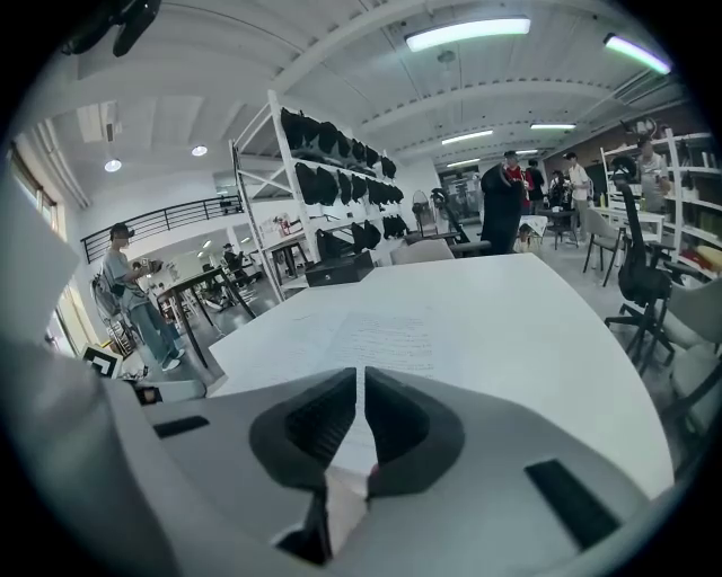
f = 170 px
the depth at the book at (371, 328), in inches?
11 in
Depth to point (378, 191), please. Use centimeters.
160 cm
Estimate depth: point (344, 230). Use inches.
48 in
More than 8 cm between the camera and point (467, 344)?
yes
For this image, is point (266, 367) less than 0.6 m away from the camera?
yes
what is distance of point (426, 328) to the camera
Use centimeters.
25 cm
